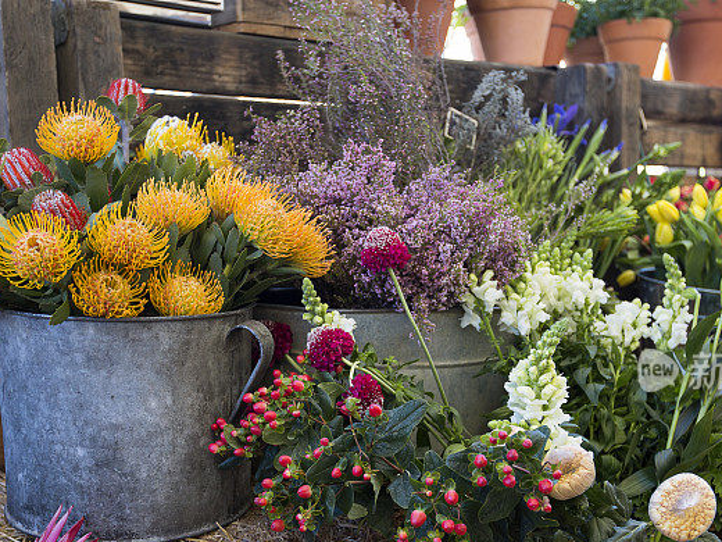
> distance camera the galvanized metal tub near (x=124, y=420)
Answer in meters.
Estimated at 1.449 meters.
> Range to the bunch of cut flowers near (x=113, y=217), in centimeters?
Somewhere near 139.8 centimeters.
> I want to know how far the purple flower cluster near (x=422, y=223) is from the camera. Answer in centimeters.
Around 160.6 centimeters.
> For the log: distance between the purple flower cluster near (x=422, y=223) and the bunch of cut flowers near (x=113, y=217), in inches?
They're about 16.2 inches apart.
